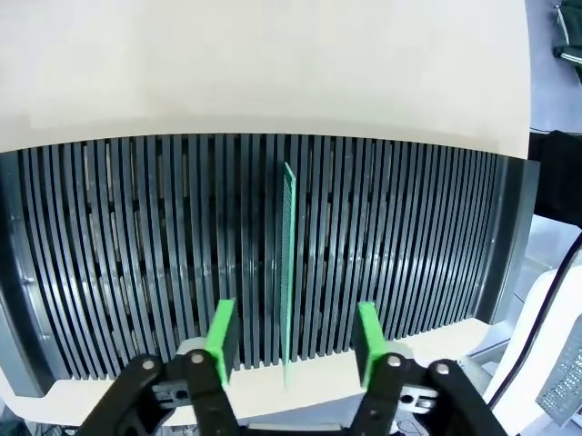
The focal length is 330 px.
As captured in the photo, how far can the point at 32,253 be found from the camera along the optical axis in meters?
0.168

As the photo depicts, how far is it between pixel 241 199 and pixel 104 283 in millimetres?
109

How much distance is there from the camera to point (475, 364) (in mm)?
616

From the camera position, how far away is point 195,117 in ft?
0.662

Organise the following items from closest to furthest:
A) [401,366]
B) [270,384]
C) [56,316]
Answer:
[401,366] < [56,316] < [270,384]

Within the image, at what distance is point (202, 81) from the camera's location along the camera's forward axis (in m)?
0.196

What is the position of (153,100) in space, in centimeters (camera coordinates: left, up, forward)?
(9.1, 8.2, 18.9)

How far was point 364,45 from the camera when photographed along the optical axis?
0.220 m

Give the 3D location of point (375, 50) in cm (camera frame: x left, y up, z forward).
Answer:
(-6.5, 13.7, 22.3)

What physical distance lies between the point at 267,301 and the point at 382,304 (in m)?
0.102

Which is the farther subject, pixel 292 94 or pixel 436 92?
pixel 436 92

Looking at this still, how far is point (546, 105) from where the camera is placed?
1527 millimetres

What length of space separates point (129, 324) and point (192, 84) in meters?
0.171

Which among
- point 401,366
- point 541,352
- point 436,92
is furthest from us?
point 541,352

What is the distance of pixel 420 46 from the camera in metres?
0.233

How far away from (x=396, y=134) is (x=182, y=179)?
17.0 cm

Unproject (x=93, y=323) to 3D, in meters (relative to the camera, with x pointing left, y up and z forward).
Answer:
(0.140, -0.069, 0.193)

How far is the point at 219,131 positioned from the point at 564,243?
9.076 ft

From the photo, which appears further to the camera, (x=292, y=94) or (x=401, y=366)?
(x=292, y=94)

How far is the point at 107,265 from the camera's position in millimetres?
190

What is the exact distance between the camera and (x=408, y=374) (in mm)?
97

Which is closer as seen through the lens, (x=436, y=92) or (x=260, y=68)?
(x=260, y=68)

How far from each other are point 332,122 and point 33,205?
0.710 ft
